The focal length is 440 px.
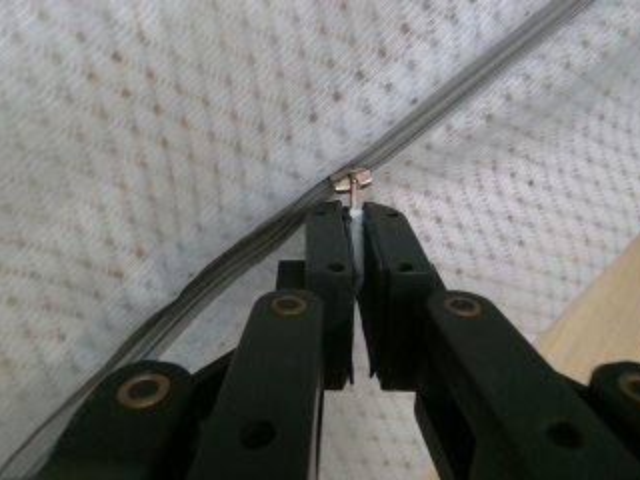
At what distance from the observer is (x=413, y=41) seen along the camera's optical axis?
0.144 metres

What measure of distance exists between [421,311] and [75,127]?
0.352 ft

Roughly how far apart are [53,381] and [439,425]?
3.83 inches

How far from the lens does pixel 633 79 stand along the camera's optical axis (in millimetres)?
178

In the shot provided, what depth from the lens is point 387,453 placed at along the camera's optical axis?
13.8 centimetres

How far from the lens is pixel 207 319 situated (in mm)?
120

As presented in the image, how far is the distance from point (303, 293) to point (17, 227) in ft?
0.298

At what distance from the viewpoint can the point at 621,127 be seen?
179mm

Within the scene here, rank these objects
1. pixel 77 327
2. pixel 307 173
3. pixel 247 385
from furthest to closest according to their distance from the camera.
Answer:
pixel 307 173
pixel 77 327
pixel 247 385

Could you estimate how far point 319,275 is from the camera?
82mm

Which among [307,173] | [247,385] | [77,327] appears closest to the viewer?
[247,385]

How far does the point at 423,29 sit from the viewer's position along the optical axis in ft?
0.472

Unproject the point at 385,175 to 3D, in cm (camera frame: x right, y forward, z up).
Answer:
(2.1, 14.1, 2.1)

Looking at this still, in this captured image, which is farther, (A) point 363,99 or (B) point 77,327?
(A) point 363,99

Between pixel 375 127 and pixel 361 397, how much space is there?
0.282 ft

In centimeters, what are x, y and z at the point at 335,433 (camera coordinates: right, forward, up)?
(0.5, 13.1, -5.8)

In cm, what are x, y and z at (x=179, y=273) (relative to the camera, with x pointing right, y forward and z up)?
(-3.6, 11.2, -0.8)

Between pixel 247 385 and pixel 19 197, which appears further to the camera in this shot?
pixel 19 197

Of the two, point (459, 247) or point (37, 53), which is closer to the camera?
point (37, 53)

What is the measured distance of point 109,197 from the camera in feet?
0.417

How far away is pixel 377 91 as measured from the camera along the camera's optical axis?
14.5 centimetres

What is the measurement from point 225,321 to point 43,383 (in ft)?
0.157

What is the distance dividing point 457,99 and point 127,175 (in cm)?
11.4
